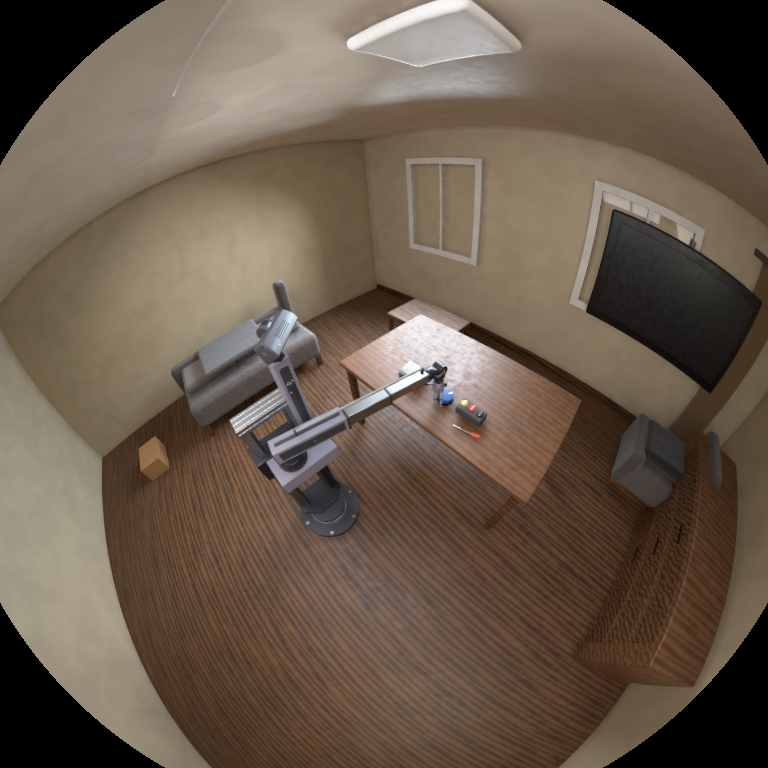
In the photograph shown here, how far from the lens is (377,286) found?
4.574 meters

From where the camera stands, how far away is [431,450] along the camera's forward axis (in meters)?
2.283

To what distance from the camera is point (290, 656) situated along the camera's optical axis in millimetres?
1078

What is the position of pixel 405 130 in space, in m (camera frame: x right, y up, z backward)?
(0.272, 3.208, -2.280)

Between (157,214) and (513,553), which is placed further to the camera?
(157,214)

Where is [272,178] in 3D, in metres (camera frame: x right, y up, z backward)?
(-1.392, 2.565, -2.426)

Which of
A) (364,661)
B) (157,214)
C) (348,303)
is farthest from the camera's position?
(348,303)

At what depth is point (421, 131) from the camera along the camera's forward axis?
2.184 meters

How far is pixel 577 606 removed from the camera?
1108 mm

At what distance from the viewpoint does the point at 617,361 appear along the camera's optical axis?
2.092 m

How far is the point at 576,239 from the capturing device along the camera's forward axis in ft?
6.011

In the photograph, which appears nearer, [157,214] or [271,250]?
[157,214]

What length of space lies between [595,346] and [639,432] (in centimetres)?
113.1

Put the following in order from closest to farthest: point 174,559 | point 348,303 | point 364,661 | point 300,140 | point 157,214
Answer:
point 364,661 → point 174,559 → point 157,214 → point 300,140 → point 348,303

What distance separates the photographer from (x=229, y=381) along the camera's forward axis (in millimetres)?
2447

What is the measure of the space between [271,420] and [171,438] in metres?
1.458

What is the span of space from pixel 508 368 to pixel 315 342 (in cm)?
207.1

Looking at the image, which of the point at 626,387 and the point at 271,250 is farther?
the point at 271,250

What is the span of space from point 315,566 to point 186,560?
126.6 cm

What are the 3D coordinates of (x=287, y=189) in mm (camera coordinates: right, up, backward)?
(-1248, 2515, -2647)

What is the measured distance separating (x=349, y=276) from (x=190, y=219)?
2.647m

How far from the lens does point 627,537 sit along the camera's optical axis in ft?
4.440

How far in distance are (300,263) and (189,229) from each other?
166.5cm
